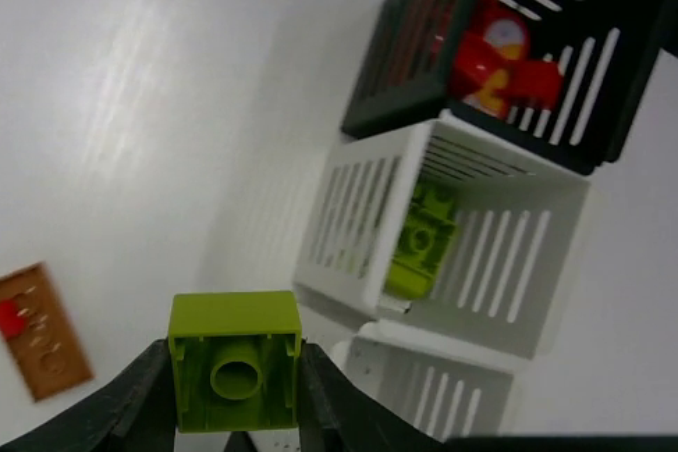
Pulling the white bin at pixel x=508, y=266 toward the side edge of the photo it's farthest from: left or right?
left

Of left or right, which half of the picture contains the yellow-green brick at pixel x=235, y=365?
left

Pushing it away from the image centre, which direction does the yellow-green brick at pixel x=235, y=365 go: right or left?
left

